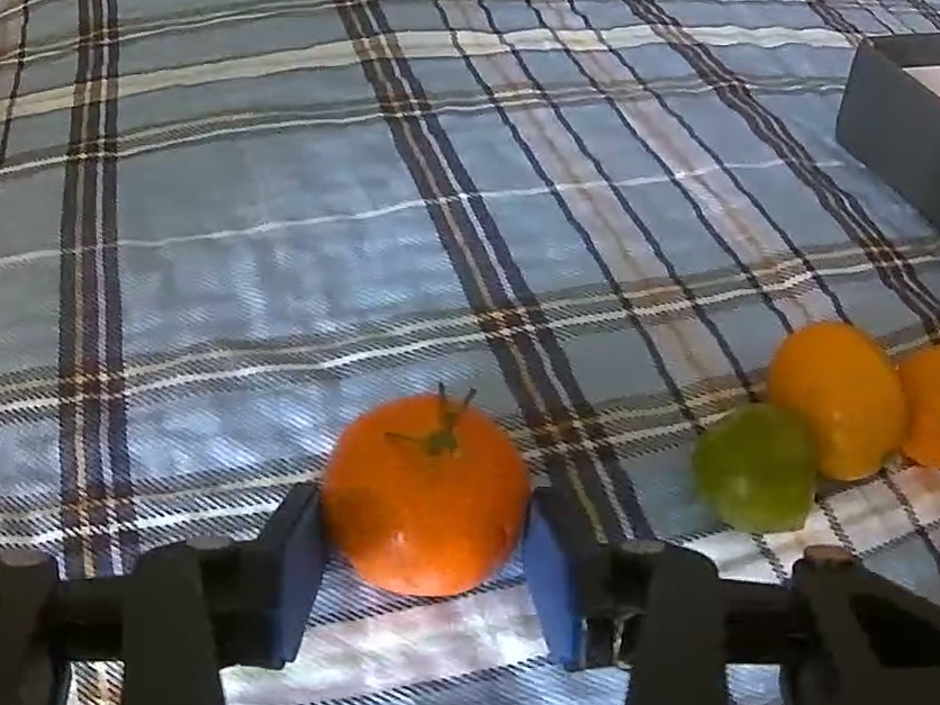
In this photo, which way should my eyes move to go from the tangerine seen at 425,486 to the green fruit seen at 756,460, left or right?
right

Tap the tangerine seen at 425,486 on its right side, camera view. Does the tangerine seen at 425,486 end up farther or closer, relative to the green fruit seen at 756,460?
farther

